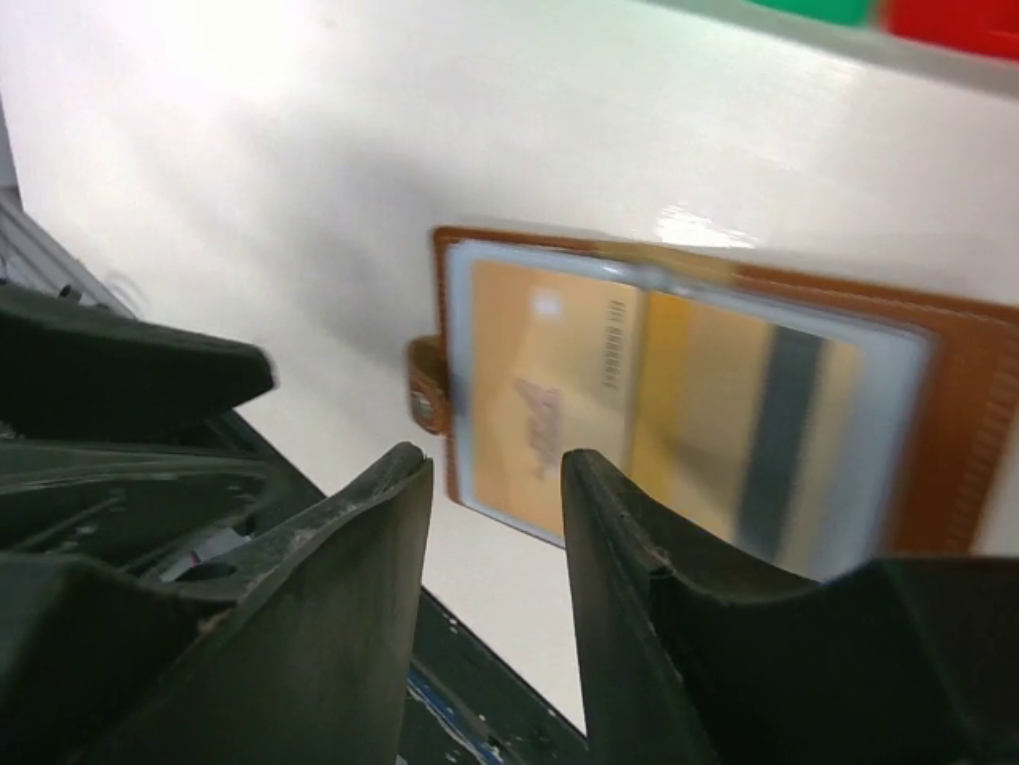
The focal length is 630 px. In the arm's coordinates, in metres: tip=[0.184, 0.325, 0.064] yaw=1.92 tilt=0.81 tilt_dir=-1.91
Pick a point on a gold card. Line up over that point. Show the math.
Gold card: pixel (558, 335)
Where the gripper would land: (589, 399)
Offset right in the image: about -0.012 m
Offset up in the image: about 0.017 m
Image right, in the arm's axes = (cos(yaw), sin(yaw)) = (cos(1.92), sin(1.92)) = (-0.342, 0.940)
Image up, in the arm's axes = (-sin(yaw), cos(yaw)) = (-0.940, -0.342)
Move = offset right * image right + offset up * image up = -0.012 * (-0.342, 0.940) + 0.017 * (-0.940, -0.342) = (-0.012, -0.017) m
New position = tip + move = (0.184, 0.325) + (-0.012, -0.017) = (0.172, 0.308) m
Distance to move = sqrt((-0.012)^2 + (-0.017)^2) = 0.021 m
Already lined up (within 0.02 m)? 0.021 >= 0.02, so no
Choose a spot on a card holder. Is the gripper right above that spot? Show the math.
Card holder: pixel (819, 418)
Where the gripper would land: (589, 399)
Offset right in the image: about 0.059 m
Offset up in the image: about 0.010 m (as if seen from straight overhead; perspective puts the point's pixel below the landing spot)
Image right, in the arm's axes = (cos(yaw), sin(yaw)) = (cos(1.92), sin(1.92)) = (-0.342, 0.940)
Image up, in the arm's axes = (-sin(yaw), cos(yaw)) = (-0.940, -0.342)
Move = offset right * image right + offset up * image up = 0.059 * (-0.342, 0.940) + 0.010 * (-0.940, -0.342) = (-0.030, 0.052) m
New position = tip + move = (0.184, 0.325) + (-0.030, 0.052) = (0.154, 0.377) m
Distance to move = sqrt((-0.030)^2 + 0.052^2) = 0.060 m
Lined up (within 0.02 m)? 0.060 >= 0.02, so no
